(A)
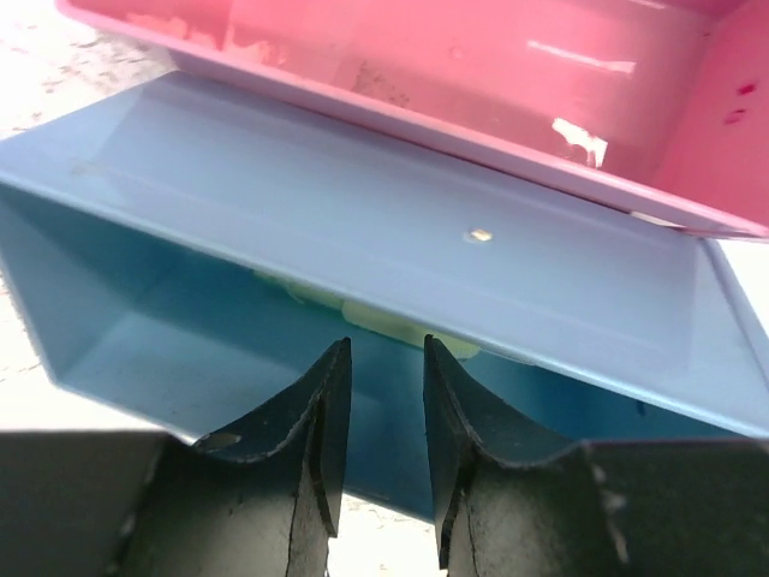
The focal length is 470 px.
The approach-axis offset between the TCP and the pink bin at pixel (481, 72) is 8.3 cm.
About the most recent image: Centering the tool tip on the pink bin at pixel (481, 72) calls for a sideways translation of 3.3 cm to the right.
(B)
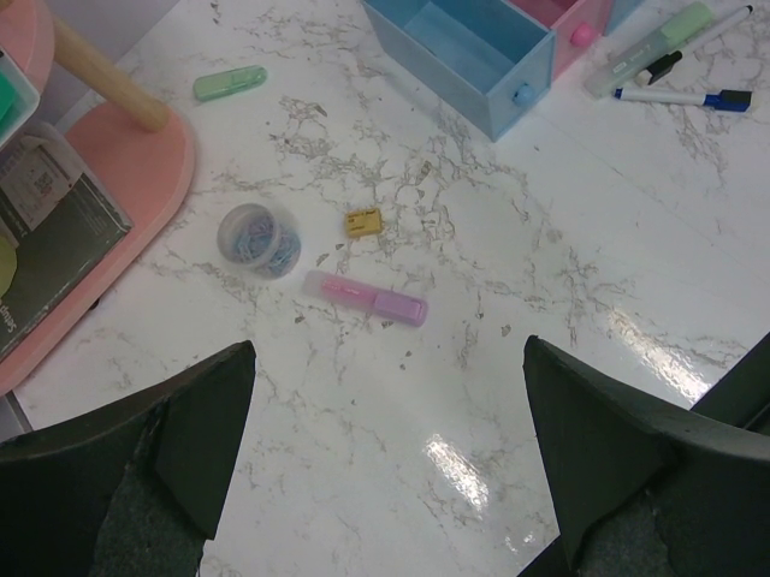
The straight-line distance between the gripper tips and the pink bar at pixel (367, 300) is 27.5 cm.
